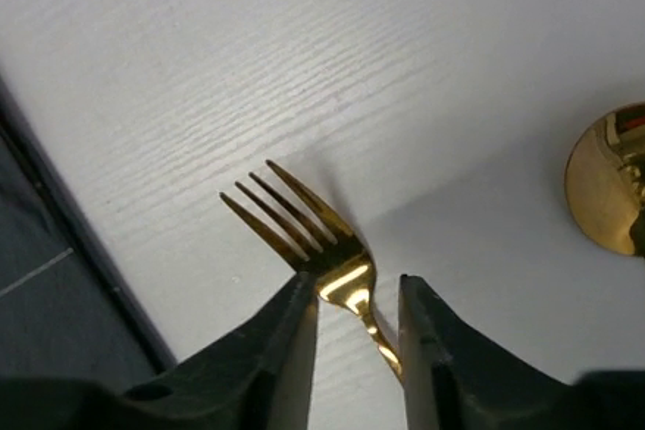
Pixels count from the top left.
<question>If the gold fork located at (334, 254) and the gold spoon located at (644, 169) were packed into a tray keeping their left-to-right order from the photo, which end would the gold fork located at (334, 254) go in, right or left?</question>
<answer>left</answer>
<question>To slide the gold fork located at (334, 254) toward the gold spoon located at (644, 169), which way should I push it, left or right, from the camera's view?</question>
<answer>right</answer>
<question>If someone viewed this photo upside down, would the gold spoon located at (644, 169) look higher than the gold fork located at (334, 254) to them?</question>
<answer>no</answer>
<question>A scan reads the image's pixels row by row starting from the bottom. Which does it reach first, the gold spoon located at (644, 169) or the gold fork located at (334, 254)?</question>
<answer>the gold fork</answer>
